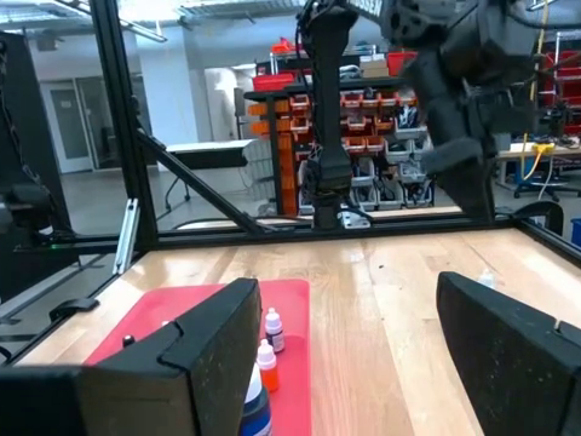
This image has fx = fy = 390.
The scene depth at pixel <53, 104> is 4.35 meters.
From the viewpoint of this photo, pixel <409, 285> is 0.54 meters away.
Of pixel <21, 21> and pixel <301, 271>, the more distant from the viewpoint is pixel <21, 21>.
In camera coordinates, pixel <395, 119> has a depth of 2.78 meters.
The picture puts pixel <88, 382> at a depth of 0.04 meters.
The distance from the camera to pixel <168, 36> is 4.57 meters.
